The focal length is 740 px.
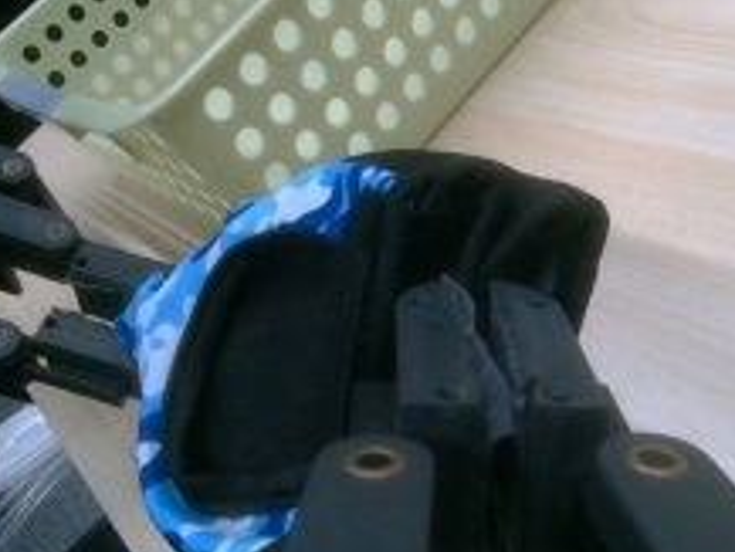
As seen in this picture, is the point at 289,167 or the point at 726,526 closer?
the point at 726,526

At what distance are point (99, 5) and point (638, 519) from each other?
1.264ft

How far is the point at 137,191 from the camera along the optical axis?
37.5cm

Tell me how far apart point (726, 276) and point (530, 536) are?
0.129 m

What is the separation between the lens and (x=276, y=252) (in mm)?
143

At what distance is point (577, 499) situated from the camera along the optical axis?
73mm

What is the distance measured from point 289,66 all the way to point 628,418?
141mm

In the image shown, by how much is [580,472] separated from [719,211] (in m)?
0.144

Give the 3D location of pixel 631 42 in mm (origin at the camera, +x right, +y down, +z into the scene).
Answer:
(93, -82, 254)

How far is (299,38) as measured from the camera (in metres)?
0.225

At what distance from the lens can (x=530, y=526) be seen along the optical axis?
76 mm

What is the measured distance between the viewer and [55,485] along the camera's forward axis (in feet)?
4.248

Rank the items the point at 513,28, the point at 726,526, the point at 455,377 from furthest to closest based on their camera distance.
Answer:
the point at 513,28 → the point at 455,377 → the point at 726,526

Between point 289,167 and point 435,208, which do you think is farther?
point 289,167

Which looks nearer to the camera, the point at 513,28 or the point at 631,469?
the point at 631,469

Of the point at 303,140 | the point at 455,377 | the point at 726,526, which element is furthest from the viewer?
the point at 303,140

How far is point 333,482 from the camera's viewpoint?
6.8 centimetres

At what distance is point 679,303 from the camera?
0.182 m

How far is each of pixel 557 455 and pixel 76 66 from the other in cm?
36.7

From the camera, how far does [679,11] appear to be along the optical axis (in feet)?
0.825

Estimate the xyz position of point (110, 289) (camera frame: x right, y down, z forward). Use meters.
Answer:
(-0.064, 0.004, 0.188)

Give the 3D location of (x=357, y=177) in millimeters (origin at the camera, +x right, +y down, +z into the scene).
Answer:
(-2, -19, 146)

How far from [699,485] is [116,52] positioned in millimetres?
383
